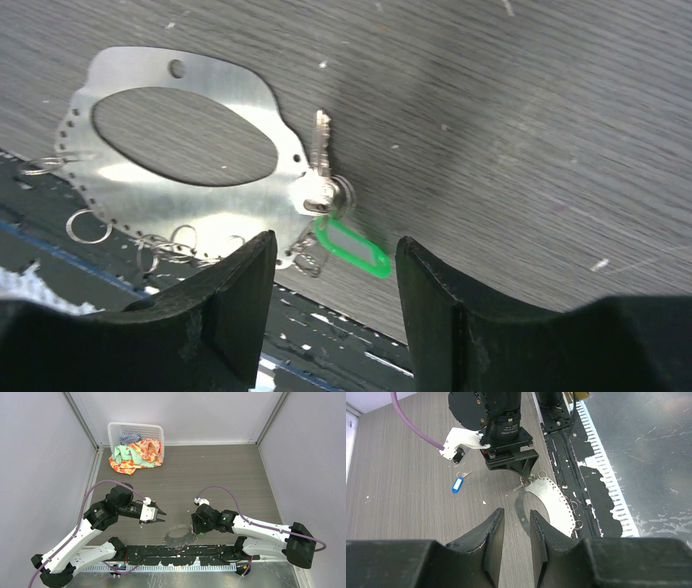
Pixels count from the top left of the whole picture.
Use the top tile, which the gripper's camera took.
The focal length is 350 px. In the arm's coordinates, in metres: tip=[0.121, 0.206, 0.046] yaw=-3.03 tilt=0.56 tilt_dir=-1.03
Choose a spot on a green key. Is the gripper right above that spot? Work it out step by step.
Green key: at (351, 249)
Going straight down, the gripper lands at: (353, 210)
Offset right in the picture: about -0.001 m
Offset up in the picture: about -0.023 m
Picture right, in the arm's axes = (cos(yaw), sin(yaw)) = (cos(-3.03), sin(-3.03)) = (-0.994, -0.111)
Picture up, in the arm's axes = (-sin(yaw), cos(yaw)) = (0.111, -0.994)
Move = offset right * picture right + offset up * picture up = -0.001 * (-0.994, -0.111) + (-0.023) * (0.111, -0.994) = (-0.002, 0.023) m
Target = tip + move = (0.121, 0.206) + (-0.002, 0.023) = (0.119, 0.229) m
Length of the move = sqrt((-0.002)^2 + 0.023^2) = 0.023 m
Lined up (within 0.02 m)? 0.023 >= 0.02, so no
